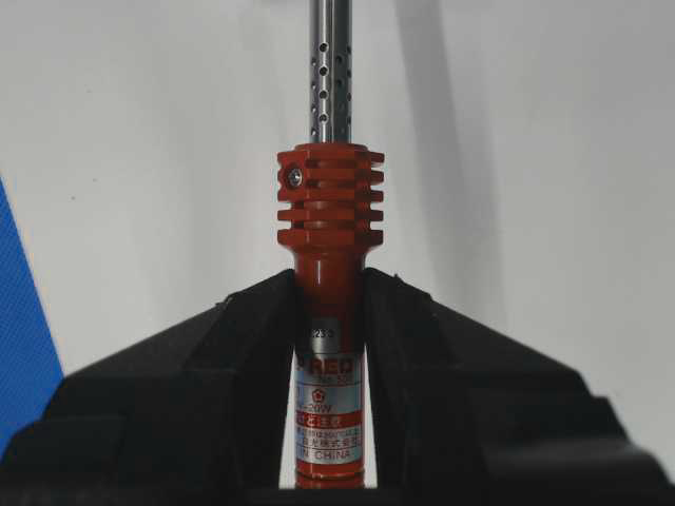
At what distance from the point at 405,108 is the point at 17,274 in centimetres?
14.2

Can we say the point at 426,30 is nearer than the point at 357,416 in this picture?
No

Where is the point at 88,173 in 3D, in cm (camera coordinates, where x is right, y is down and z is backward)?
(-7.7, -2.8, -21.6)

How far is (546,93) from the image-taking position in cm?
21.5

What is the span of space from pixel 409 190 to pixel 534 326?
6.7 cm

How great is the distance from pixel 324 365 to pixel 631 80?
13.9cm

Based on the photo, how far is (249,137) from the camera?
21.5 centimetres

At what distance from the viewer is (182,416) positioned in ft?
0.25

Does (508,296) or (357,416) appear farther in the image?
(508,296)

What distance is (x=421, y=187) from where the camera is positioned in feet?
0.73

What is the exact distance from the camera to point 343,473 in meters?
0.15

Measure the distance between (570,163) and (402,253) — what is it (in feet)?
0.20

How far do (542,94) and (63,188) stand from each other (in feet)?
0.51

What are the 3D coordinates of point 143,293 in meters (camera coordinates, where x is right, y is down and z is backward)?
(-0.064, 0.010, -0.231)

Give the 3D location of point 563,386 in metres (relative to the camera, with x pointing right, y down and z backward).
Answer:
(0.028, 0.015, -0.085)

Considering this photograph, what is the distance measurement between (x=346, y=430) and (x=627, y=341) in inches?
5.38

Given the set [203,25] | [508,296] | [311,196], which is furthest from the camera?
[508,296]

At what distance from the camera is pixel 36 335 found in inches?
9.57

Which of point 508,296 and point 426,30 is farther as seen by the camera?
point 508,296

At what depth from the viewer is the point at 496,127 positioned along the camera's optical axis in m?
0.22

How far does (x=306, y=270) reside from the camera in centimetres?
15.5

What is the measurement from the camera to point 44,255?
22.6 cm

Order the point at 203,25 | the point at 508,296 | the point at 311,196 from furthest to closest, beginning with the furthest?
the point at 508,296 → the point at 203,25 → the point at 311,196
